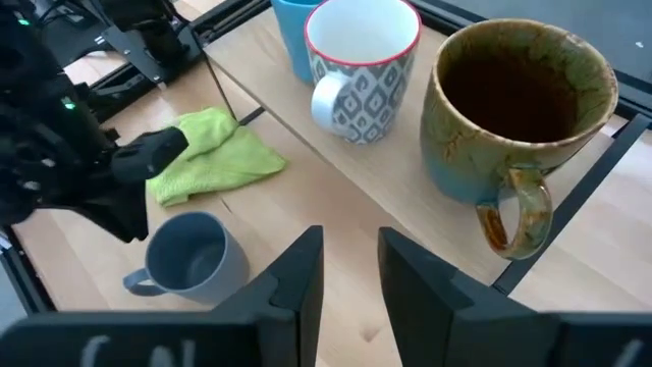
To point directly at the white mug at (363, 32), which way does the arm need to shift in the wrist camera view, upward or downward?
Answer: Up
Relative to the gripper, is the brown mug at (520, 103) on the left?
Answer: No
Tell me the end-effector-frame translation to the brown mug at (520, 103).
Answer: Right by 13 cm, up by 3 cm, forward by 14 cm
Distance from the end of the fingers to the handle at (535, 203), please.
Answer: 11 cm
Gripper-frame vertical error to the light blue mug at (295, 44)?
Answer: Up by 7 cm
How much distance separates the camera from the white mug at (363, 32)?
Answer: 23 cm
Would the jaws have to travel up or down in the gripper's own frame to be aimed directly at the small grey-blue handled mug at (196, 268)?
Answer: Down
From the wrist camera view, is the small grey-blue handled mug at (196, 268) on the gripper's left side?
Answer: Yes
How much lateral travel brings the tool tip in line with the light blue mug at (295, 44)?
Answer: Left by 4 cm
